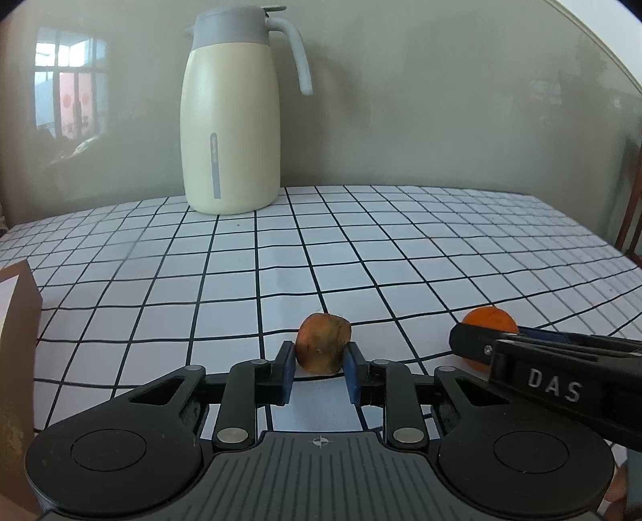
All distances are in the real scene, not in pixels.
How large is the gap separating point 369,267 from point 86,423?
24.4 centimetres

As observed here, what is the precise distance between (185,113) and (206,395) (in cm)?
33.9

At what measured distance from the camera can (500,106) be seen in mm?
462

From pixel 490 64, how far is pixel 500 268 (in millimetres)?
456

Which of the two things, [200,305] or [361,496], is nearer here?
[361,496]

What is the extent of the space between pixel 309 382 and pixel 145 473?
12.4 cm

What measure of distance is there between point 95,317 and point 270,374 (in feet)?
0.60

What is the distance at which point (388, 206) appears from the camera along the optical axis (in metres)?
0.41

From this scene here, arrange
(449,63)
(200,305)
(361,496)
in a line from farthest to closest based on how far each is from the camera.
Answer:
(449,63) > (200,305) > (361,496)

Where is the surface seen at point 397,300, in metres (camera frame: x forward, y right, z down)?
(0.229, 0.060, 0.018)

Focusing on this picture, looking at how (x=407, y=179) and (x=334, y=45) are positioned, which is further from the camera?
(x=407, y=179)

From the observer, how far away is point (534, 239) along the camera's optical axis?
35.0cm

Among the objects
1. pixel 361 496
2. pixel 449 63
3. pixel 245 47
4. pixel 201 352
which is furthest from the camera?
pixel 449 63

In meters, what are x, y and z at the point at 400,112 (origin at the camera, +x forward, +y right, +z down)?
(0.449, 0.136, -0.284)

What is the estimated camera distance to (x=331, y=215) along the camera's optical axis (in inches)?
14.34

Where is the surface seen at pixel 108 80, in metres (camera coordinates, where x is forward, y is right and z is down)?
(0.315, -0.347, -0.321)

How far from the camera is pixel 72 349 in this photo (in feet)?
0.52

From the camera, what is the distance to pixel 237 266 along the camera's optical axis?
26.0 centimetres

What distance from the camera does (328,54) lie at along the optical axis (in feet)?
1.24

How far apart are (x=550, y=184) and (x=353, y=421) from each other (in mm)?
789

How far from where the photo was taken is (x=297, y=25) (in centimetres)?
34.3

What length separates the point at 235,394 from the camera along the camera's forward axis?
3.06 inches

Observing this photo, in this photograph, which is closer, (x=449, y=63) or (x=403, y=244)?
(x=403, y=244)
